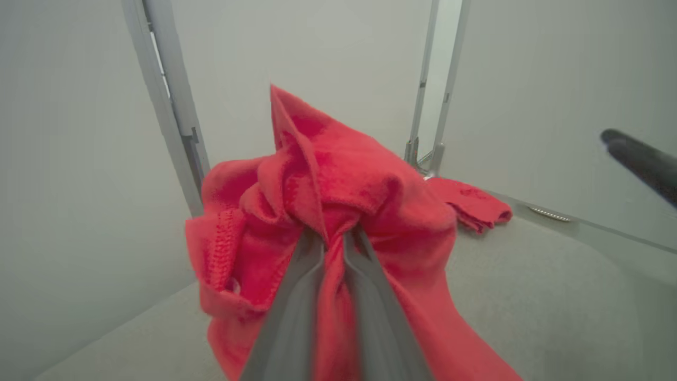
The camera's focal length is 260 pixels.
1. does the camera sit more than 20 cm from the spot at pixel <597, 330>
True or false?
True
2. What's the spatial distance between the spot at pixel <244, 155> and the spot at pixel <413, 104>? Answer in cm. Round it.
Around 79 cm
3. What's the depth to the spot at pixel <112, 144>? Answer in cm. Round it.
Around 43 cm
